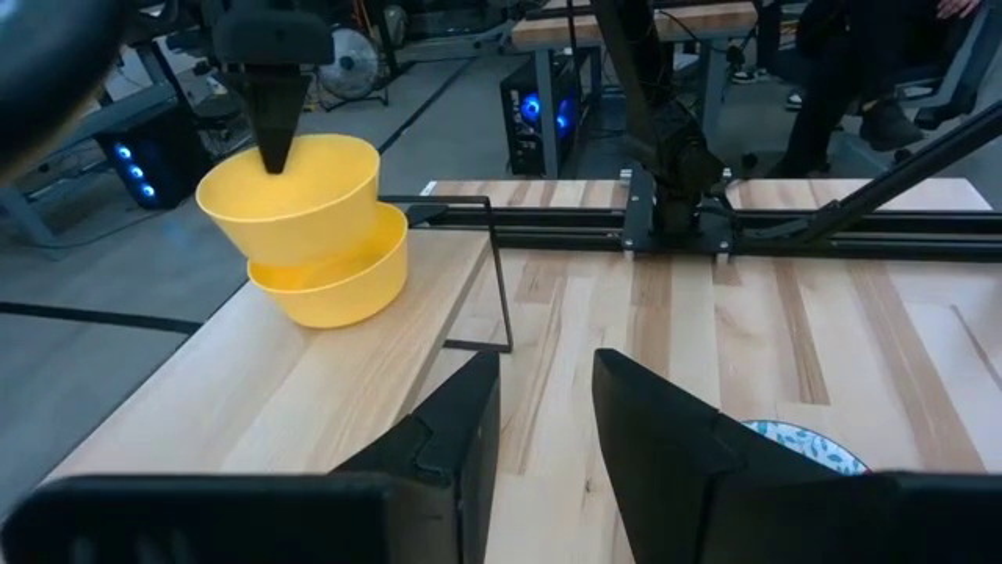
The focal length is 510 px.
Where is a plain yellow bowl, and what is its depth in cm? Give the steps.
Pixel: (293, 216)
Edges: (216, 223), (377, 179)
Span in the image = sqrt((377 - 216)^2 + (223 - 179)^2) = 167 px
Physical span: about 10.1 cm
Distance from the camera = focal length * physical span / span in the image = 510 * 10.1 / 167 = 30.8 cm
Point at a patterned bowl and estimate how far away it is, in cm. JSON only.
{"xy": [839, 455], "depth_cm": 34.0}
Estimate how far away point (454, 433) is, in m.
0.068
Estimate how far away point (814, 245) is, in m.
0.568
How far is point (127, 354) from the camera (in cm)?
198.1
